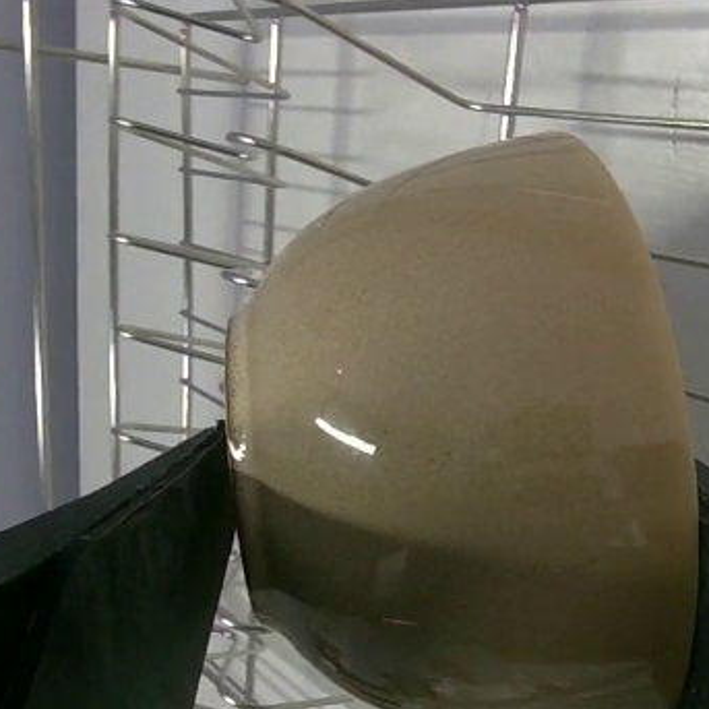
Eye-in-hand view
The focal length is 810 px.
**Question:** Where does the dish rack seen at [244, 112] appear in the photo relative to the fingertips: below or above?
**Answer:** above

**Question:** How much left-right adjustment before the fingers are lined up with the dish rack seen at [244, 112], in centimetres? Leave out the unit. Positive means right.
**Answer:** -8.9

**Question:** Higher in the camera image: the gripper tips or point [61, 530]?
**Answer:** the gripper tips

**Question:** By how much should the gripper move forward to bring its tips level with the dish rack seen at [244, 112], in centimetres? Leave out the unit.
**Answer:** 21.1

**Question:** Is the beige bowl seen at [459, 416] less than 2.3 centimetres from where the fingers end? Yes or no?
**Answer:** no

